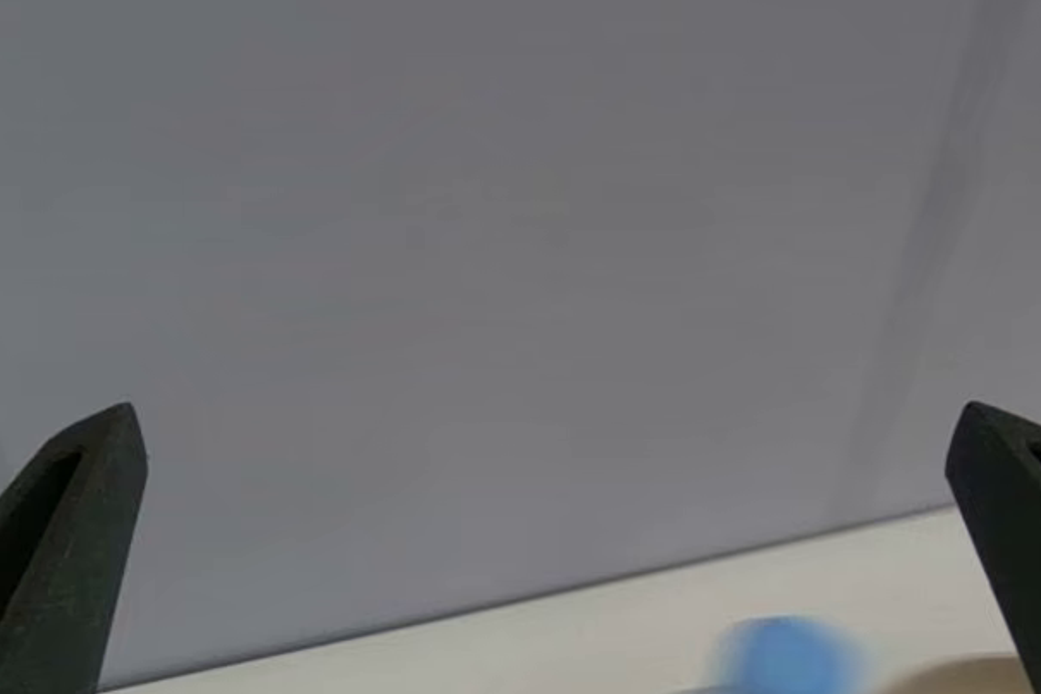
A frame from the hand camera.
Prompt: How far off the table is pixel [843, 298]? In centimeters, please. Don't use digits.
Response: Fifteen centimetres.

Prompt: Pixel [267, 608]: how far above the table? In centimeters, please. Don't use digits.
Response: Three centimetres.

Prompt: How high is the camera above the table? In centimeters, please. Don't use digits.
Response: Thirty-nine centimetres.

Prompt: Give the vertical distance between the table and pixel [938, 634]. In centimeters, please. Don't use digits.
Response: Zero centimetres.

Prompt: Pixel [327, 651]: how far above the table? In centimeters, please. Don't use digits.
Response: Zero centimetres.

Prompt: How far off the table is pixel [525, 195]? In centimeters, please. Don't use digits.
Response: Twenty-two centimetres.

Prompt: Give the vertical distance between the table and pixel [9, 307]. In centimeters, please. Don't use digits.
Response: Twenty centimetres.

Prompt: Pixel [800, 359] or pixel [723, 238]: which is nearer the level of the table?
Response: Pixel [800, 359].

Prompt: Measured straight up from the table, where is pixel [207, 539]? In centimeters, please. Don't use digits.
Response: Eight centimetres.

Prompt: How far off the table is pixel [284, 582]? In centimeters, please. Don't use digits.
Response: Four centimetres.

